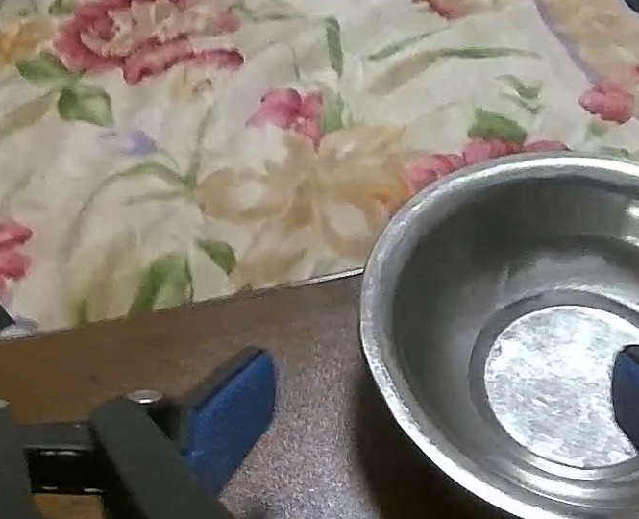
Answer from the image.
> Depth check: which is nearer the camera, the steel bowl at (x=567, y=295) or the floral cover at (x=213, y=86)? Reply in plain English.
Looks like the steel bowl.
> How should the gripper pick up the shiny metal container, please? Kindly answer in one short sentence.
Please close one finger inside and one outside the rim, then lift it gently while keeping it level.
> Determine the distance from the steel bowl at (x=567, y=295) to the spot at (x=251, y=71). Reply in plain English.
Around 68.1 cm.
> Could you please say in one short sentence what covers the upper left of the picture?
It is a fabric-like cover printed with flowers and leaves.
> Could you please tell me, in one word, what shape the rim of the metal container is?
Round
